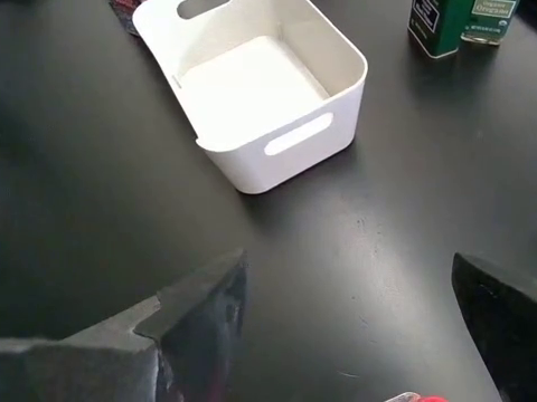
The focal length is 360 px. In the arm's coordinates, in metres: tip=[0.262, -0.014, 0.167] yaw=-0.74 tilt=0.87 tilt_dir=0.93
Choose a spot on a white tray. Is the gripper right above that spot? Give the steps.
White tray: pixel (263, 67)
Going straight down, the gripper lands at: (360, 342)
Gap right in the picture ≈ -0.091 m
Gap up in the picture ≈ 0.277 m
Picture right, in the arm's axes = (cos(yaw), sin(yaw)) = (cos(-0.74), sin(-0.74)) = (0.738, -0.674)
Picture up, in the arm's axes = (-sin(yaw), cos(yaw)) = (0.674, 0.738)
Move = gap right × picture right + gap up × picture up = -0.091 × (0.738, -0.674) + 0.277 × (0.674, 0.738) = (0.120, 0.266) m
Target = tip + move = (0.262, -0.014) + (0.120, 0.266) = (0.382, 0.252) m
Distance to move = √(0.120² + 0.266²) = 0.292 m
Lined up (within 0.02 m)? 0.292 ≥ 0.02, so no
